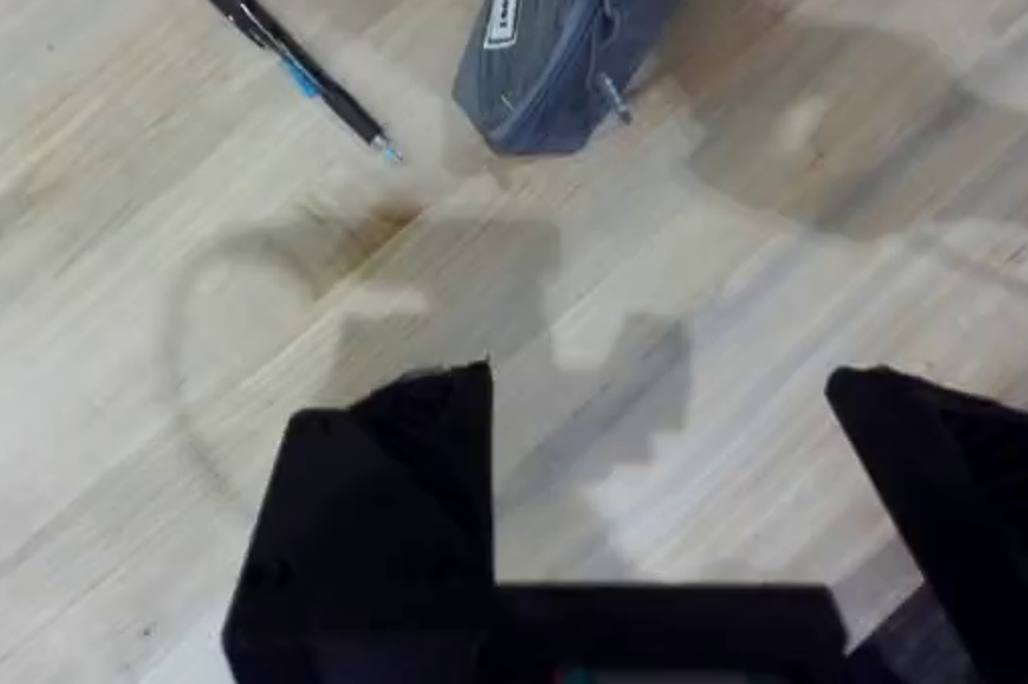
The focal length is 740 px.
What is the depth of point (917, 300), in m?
0.435
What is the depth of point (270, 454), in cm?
38.8
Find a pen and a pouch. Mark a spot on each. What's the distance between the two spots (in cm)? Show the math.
Pen: at (292, 55), depth ~ 37.2 cm
Pouch: at (559, 47), depth ~ 31.5 cm
Gap in the image plane ~ 13.1 cm
Depth gap = 37.2 - 31.5 = 5.7 cm
Total distance = sqrt(gap in the image plane**2 + depth gap**2) = sqrt(13.1**2 + 5.7**2) = 14.3 cm
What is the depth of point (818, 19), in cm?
42.1
